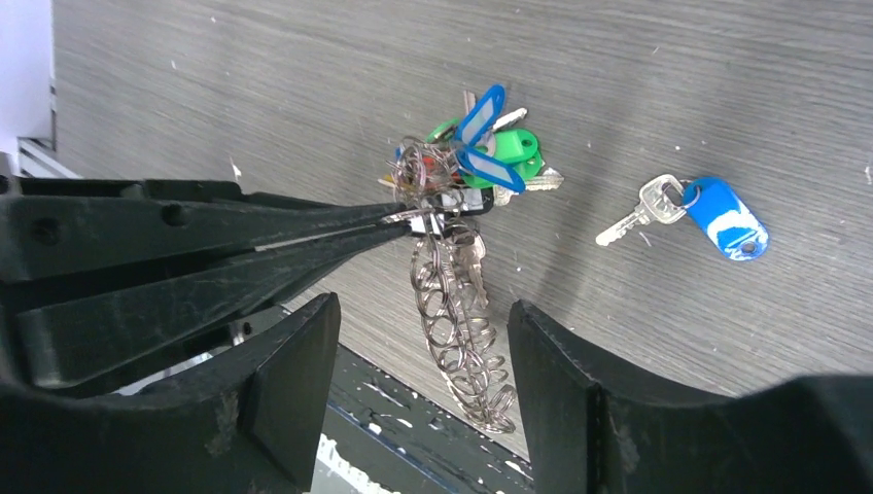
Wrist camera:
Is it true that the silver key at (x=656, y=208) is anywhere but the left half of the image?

yes

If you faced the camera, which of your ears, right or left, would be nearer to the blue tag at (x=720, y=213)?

left

